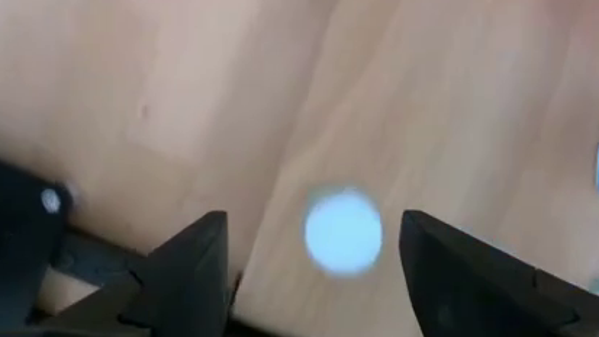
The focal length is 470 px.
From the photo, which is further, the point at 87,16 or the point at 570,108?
the point at 87,16

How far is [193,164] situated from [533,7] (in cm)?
18.8

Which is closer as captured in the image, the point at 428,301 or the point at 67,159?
the point at 428,301

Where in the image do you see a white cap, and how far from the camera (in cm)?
(344, 230), 21.9 cm

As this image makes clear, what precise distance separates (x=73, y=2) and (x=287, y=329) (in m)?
0.21

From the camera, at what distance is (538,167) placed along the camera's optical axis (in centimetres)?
22.5

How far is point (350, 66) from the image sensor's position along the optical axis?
0.720 feet

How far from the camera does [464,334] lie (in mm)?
76

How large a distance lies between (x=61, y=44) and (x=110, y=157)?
71 mm

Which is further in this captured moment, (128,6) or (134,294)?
(128,6)

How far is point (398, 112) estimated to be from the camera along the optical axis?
0.22m

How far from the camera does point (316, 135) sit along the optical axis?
0.22m

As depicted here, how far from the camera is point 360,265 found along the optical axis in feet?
0.74

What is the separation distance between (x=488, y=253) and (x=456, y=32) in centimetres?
16.3

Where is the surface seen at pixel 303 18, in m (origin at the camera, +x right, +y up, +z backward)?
(0.002, 0.084, -0.261)

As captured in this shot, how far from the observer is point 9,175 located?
23.8 cm

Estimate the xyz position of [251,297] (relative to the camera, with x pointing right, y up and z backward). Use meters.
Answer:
(-0.023, -0.061, -0.225)

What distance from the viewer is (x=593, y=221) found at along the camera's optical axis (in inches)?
8.95
